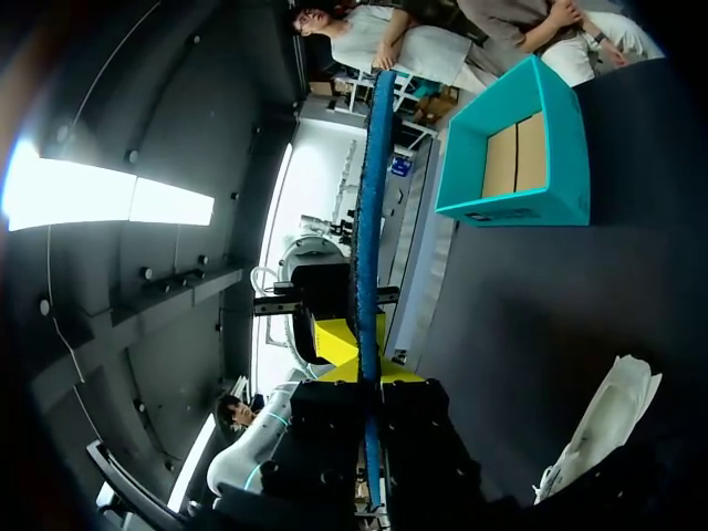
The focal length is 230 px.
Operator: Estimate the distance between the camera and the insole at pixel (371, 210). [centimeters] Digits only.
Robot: 7
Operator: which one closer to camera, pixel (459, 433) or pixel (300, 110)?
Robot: pixel (459, 433)
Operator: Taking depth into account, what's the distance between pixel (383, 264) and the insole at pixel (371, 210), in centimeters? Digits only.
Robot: 157
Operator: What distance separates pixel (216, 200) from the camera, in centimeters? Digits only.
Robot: 333
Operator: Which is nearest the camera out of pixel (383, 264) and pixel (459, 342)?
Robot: pixel (459, 342)
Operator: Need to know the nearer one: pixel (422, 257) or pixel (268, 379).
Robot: pixel (422, 257)
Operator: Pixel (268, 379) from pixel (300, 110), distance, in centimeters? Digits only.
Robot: 627
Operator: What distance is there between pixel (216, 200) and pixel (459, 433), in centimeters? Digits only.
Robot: 447
